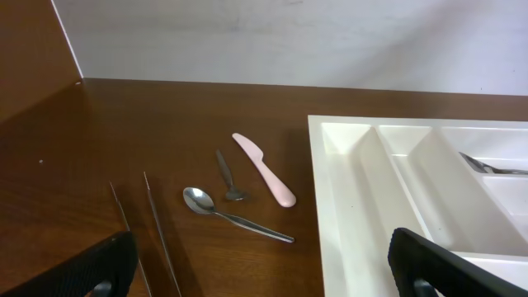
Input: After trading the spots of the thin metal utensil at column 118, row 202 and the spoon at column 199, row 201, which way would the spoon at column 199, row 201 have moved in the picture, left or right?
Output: left
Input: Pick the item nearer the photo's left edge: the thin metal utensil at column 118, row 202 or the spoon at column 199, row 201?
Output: the thin metal utensil
